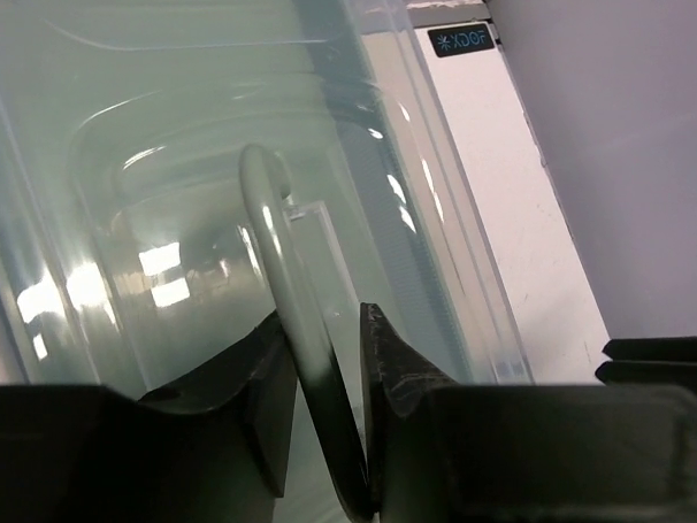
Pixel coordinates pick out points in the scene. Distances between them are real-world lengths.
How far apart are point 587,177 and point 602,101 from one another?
97mm

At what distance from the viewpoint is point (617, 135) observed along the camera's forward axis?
0.547 meters

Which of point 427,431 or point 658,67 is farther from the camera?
point 658,67

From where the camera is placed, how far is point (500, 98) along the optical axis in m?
0.559

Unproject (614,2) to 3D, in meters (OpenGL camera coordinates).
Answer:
(0.296, 0.288, -0.499)

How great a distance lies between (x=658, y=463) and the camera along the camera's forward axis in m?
0.030

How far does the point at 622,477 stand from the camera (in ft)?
0.097

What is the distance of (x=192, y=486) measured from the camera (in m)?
0.058

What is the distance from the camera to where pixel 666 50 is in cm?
47.9

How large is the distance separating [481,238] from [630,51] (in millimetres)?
271

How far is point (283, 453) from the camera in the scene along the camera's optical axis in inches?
4.63

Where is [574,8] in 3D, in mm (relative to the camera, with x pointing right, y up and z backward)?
(268, 300, -532)

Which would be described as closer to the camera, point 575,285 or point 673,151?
point 673,151

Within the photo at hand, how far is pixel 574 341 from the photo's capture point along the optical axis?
55.8 cm

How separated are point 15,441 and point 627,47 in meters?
0.636

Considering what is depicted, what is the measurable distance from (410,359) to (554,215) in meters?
0.551

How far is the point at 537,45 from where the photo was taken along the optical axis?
581mm

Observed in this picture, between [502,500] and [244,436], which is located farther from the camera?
[244,436]

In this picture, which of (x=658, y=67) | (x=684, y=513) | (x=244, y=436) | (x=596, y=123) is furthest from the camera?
(x=596, y=123)

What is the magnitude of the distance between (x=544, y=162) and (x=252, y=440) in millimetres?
602

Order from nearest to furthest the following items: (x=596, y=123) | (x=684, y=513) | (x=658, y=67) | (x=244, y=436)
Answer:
(x=684, y=513)
(x=244, y=436)
(x=658, y=67)
(x=596, y=123)

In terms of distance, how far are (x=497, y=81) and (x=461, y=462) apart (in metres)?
0.604

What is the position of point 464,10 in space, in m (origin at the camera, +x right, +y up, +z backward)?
(0.143, 0.311, -0.556)
